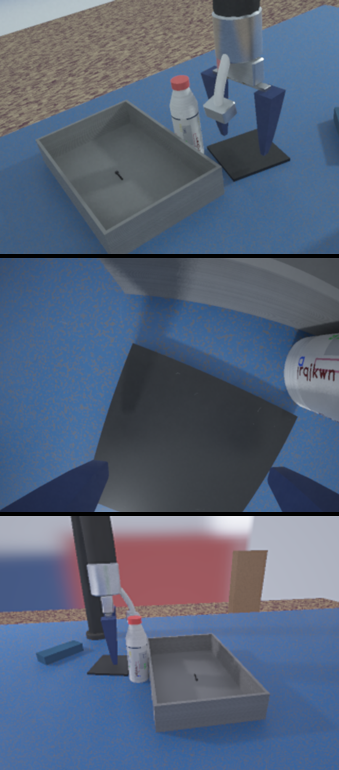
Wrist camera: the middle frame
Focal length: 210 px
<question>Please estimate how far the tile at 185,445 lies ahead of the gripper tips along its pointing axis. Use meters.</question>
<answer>0.020</answer>
